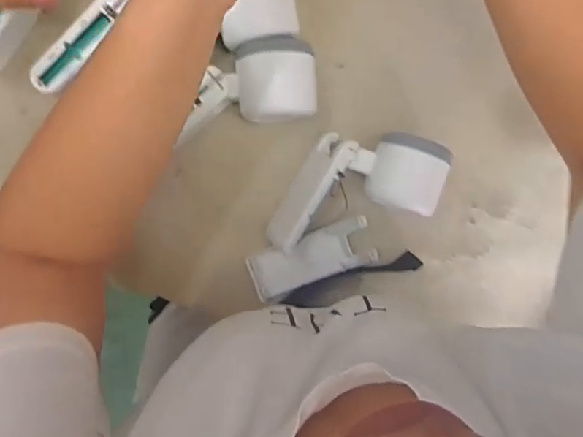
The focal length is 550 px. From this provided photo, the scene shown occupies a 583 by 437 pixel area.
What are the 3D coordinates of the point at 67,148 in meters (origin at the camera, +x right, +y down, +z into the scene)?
(-0.125, -0.039, 0.304)

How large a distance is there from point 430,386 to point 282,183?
0.720 feet

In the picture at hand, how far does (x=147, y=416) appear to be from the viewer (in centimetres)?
27.3

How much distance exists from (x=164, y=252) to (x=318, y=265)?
128 mm

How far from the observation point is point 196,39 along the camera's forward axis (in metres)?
0.30

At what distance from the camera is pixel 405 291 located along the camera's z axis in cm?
46.9

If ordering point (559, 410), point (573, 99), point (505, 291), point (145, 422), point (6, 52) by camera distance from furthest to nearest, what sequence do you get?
point (505, 291) > point (6, 52) > point (573, 99) > point (145, 422) > point (559, 410)

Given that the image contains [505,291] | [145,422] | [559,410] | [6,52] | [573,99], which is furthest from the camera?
[505,291]

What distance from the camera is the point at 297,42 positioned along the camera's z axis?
41.8 cm

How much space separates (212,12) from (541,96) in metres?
0.22

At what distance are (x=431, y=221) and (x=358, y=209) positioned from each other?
0.07 m

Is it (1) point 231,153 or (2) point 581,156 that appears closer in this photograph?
(2) point 581,156

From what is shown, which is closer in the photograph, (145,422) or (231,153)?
(145,422)

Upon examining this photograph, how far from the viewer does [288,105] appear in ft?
1.34

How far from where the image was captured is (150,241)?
44.6 cm

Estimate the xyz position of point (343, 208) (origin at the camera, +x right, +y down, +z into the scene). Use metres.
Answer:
(0.043, -0.008, 0.449)

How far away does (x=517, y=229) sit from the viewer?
1.538ft

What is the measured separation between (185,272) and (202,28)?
0.709 feet

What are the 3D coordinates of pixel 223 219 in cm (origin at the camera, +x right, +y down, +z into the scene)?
(-5.6, 0.1, 45.3)

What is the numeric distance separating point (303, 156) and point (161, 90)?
16.8 cm

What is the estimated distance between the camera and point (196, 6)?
0.29 m

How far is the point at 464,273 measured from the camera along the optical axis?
0.48 m

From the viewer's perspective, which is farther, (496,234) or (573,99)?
(496,234)
